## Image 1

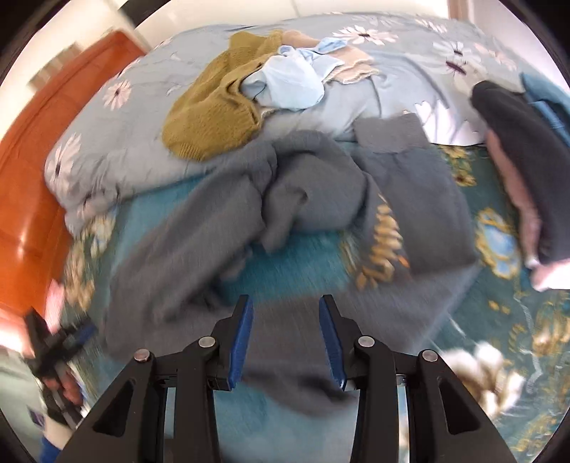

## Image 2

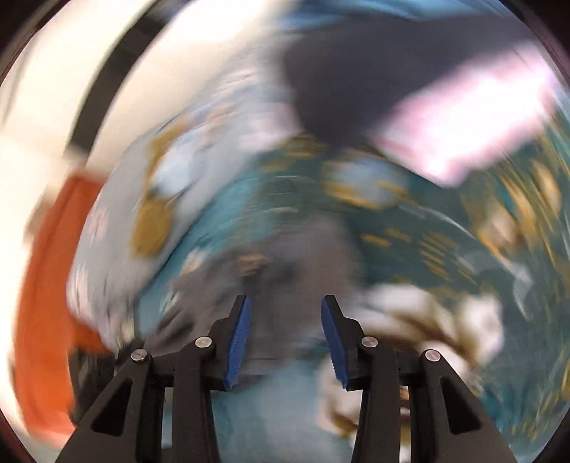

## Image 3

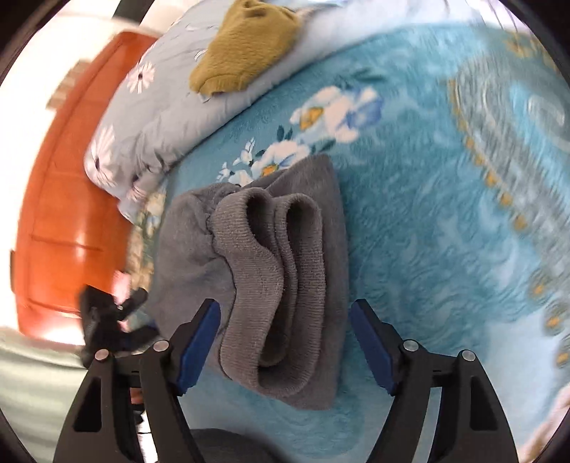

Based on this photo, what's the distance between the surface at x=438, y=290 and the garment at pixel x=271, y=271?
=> around 9.9 cm
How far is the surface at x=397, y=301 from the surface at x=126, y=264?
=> around 93.8 cm
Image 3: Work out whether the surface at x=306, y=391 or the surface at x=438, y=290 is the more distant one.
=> the surface at x=306, y=391
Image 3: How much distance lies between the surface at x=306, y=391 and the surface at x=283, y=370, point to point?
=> around 2.7 cm
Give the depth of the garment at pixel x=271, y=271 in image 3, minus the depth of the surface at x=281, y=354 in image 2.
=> -7.0 cm
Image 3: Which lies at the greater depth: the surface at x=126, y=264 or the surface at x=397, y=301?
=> the surface at x=126, y=264
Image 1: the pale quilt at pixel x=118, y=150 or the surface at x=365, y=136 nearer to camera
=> the surface at x=365, y=136
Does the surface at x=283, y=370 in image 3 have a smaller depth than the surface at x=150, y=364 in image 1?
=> no
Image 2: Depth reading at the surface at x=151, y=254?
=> around 42.2 cm
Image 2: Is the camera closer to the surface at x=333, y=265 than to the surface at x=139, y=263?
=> yes
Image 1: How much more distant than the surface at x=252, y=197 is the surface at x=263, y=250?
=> around 3.8 cm
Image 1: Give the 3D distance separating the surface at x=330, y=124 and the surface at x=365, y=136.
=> around 5.6 cm
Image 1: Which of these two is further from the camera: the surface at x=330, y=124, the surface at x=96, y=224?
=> the surface at x=96, y=224
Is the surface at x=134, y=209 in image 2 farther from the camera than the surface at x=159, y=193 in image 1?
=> yes
